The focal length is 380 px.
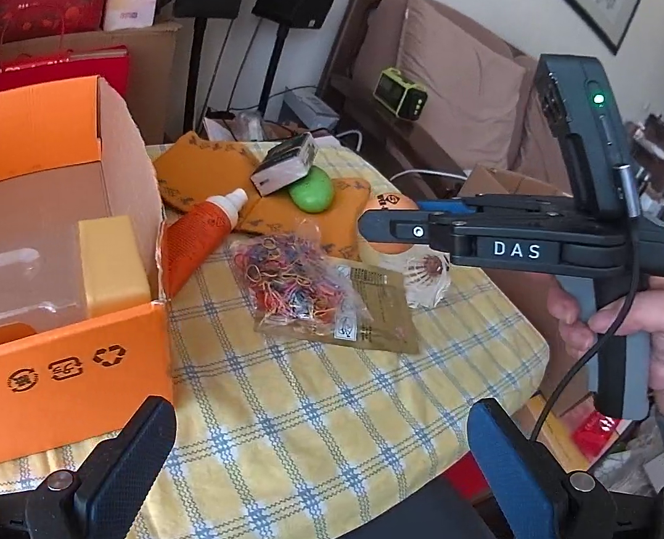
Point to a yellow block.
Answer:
(111,262)

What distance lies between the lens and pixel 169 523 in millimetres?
143

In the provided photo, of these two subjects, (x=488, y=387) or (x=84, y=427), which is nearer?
(x=84, y=427)

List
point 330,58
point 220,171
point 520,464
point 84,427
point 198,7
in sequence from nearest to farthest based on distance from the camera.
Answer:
1. point 520,464
2. point 84,427
3. point 220,171
4. point 198,7
5. point 330,58

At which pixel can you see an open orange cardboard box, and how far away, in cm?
[16,392], 10.5 cm

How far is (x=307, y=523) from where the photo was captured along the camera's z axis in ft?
0.55

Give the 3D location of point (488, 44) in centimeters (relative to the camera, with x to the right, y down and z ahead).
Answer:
(52.8, -76.5, 104.2)

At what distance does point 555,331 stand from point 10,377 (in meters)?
0.49

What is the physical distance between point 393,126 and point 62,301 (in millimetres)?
762

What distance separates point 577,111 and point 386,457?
214 millimetres

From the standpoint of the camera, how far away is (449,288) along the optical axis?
364 millimetres

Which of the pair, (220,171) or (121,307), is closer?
(121,307)

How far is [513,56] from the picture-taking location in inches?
46.82

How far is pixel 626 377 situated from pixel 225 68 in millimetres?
1107

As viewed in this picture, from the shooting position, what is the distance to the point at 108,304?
0.13m

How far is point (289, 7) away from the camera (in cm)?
75.9

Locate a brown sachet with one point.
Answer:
[380,312]

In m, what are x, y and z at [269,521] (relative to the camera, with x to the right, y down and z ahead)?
(-0.031, 0.127, 0.160)

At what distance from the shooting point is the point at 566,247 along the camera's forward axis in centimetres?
13.7

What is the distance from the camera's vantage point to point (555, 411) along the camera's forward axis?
39.2 centimetres

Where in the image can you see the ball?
(392, 248)
